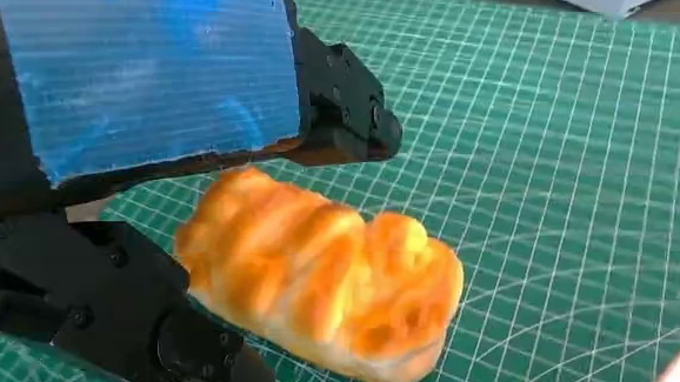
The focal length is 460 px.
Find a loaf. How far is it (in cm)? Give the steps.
Position in the image: (321, 277)
Edge pixels: (180, 227), (451, 322)
Size in pixels = √((451 − 180)² + (322 − 227)²) = 287 px
Real size ≈ 10.4 cm
Distance = focal length × real size / size in pixels = 460 × 10.4 / 287 = 16.7 cm
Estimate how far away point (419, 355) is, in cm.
15.3
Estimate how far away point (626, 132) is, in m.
0.22
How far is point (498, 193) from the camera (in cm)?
21.1
